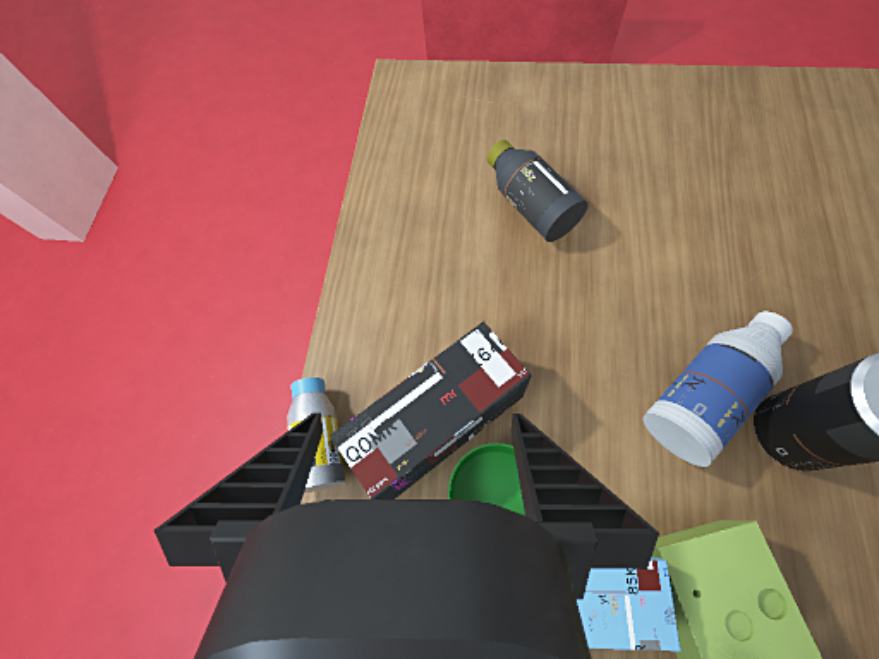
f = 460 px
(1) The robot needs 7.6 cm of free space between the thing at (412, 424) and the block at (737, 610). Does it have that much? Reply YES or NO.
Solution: YES
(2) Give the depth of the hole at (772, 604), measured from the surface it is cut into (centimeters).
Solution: 0.6
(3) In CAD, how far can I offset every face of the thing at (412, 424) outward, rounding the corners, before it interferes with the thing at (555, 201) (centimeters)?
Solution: 12.9
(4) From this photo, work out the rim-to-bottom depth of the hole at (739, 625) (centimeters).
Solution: 0.3
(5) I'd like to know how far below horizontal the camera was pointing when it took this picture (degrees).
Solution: 68
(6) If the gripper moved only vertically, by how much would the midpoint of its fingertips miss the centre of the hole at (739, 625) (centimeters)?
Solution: 21.8
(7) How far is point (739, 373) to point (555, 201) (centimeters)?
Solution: 21.7
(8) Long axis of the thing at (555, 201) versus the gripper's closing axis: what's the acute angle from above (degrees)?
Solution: 55
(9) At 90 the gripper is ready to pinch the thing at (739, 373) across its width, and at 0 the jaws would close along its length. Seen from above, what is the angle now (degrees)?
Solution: 44
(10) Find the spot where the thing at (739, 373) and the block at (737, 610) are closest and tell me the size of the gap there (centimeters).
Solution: 4.2
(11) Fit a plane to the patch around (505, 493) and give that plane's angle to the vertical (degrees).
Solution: 90
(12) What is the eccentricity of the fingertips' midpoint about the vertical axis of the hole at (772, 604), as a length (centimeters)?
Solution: 23.5
